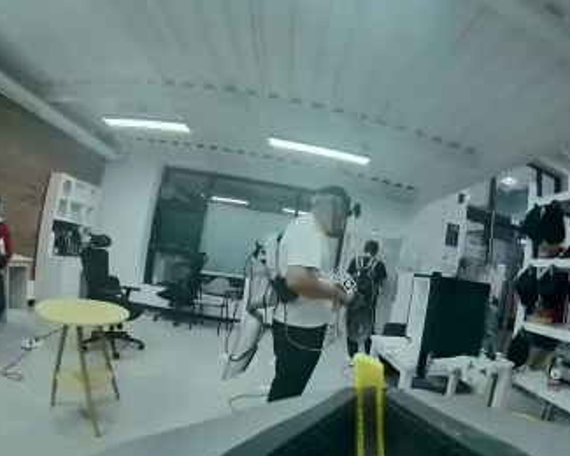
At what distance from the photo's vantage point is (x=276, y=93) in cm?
281.4

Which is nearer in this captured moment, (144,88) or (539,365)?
(539,365)

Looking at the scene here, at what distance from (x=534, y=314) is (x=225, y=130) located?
4.267m

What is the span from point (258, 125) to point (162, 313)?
3347 mm

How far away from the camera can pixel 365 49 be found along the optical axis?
1.885 m

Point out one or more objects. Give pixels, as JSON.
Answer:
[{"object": "yellow utility knife", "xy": [367, 432]}]

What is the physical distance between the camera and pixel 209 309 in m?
4.427

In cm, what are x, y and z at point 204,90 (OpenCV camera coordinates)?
(-94.6, -152.9, 293.3)

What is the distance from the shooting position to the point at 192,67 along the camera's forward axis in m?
2.615

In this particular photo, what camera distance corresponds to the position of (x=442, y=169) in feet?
11.227

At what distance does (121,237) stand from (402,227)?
5.056m

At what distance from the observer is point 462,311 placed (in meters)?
1.206

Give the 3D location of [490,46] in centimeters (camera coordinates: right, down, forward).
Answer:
(132.9, -137.5, 134.5)

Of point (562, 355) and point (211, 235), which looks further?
point (211, 235)

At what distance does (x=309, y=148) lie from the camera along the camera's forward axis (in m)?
3.084

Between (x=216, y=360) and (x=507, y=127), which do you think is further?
(x=216, y=360)

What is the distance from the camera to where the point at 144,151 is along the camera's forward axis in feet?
15.892

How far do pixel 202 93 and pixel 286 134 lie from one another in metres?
1.235
